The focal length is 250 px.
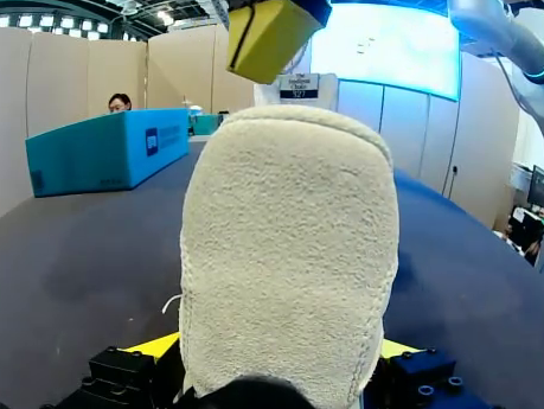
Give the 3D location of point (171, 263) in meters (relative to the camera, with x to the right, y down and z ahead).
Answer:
(-0.088, 0.050, 0.202)

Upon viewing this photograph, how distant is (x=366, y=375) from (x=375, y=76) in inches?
71.48

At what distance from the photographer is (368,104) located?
195.3 centimetres

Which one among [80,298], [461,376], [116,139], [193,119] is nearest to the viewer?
[461,376]

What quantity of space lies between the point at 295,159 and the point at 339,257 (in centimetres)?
2.7

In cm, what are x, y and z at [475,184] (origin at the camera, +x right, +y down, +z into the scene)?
(203.5, -29.6, 190.7)

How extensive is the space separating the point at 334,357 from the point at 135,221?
29.0cm

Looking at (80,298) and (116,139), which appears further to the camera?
(116,139)

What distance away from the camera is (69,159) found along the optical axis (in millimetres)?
363

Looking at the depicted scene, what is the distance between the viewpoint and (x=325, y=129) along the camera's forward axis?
0.208 feet

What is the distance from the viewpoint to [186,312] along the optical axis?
0.219 ft

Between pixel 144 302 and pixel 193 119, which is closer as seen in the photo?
pixel 144 302

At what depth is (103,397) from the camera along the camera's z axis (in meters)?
0.044

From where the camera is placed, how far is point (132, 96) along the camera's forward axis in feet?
7.467

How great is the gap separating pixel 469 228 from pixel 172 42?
9.708ft

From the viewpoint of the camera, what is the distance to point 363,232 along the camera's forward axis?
6.2cm

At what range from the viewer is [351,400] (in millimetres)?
57

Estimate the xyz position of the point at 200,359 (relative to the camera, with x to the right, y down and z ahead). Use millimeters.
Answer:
(-22, 46, 63)

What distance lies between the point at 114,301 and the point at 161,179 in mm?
345

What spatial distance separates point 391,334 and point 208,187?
0.487ft

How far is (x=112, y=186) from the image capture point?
1.281 ft

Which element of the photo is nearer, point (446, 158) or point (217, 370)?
point (217, 370)

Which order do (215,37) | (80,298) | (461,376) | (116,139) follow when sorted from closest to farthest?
(461,376), (80,298), (116,139), (215,37)
